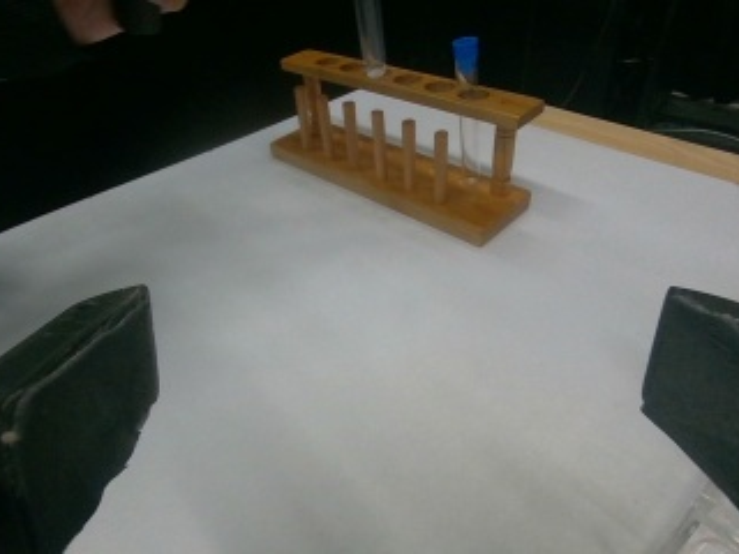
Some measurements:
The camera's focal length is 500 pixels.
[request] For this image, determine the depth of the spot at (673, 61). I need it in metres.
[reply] 1.515 meters.
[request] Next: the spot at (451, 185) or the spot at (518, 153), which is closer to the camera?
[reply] The spot at (451, 185).
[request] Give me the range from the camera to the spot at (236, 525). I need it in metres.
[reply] 0.217 meters.
